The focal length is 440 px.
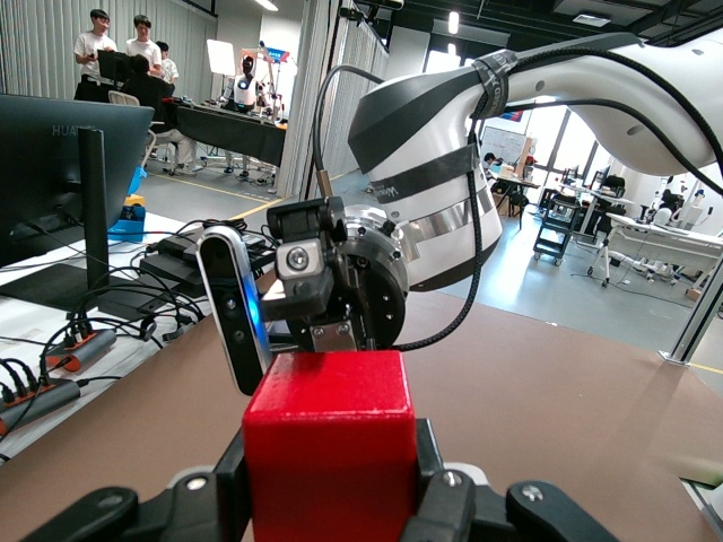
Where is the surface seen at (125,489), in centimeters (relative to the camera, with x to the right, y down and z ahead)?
(-6.1, 5.5, 11.1)

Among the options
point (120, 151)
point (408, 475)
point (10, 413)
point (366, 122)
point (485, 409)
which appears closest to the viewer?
point (408, 475)

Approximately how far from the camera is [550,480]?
68.4 centimetres

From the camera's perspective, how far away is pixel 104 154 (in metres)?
0.881

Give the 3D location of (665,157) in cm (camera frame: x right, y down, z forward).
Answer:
(26.7, -10.5, 38.5)

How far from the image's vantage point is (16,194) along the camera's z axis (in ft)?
2.539

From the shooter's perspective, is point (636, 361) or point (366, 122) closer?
point (366, 122)

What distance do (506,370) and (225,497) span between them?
0.968 meters

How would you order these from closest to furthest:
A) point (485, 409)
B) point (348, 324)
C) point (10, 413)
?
point (348, 324)
point (10, 413)
point (485, 409)

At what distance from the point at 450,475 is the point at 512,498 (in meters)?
0.016

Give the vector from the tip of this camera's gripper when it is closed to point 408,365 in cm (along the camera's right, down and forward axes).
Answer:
(10.2, 12.8, 76.9)

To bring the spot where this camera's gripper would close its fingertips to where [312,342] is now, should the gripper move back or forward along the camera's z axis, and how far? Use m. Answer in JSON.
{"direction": "forward", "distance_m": 0.078}

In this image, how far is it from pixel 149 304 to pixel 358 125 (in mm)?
718

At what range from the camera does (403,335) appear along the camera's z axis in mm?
1060

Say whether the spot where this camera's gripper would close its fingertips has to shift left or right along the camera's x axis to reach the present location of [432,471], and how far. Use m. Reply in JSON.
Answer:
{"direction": "right", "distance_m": 0.029}

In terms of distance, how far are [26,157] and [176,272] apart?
37.9cm

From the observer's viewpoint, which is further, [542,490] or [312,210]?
[312,210]

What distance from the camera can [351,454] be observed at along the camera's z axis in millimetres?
128

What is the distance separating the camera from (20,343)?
2.360 ft

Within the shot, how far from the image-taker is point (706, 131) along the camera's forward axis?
1.181 feet

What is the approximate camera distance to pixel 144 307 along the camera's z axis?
2.892 ft

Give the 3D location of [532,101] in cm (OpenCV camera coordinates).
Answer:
(14.8, -15.4, 38.4)

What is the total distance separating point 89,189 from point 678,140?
96.2 centimetres

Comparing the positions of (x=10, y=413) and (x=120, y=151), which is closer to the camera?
(x=10, y=413)

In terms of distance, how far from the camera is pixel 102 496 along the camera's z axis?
10.7cm

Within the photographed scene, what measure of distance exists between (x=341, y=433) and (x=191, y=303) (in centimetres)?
86.0

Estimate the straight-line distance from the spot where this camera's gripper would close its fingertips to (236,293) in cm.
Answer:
8.0
